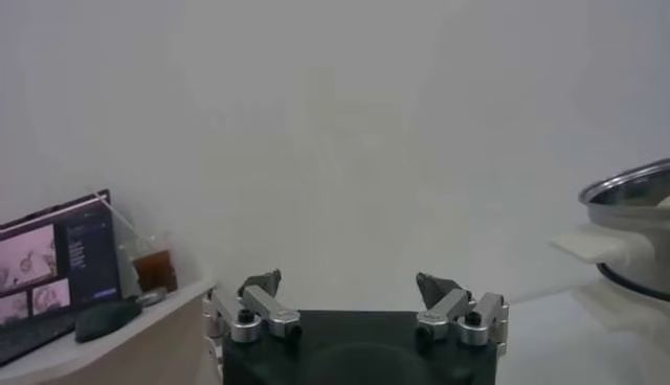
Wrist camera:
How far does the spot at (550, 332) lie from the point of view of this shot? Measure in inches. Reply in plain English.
20.0 in or so.
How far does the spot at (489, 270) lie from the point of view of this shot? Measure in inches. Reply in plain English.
25.4 in or so.
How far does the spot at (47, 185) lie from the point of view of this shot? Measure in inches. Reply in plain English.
33.1 in or so.
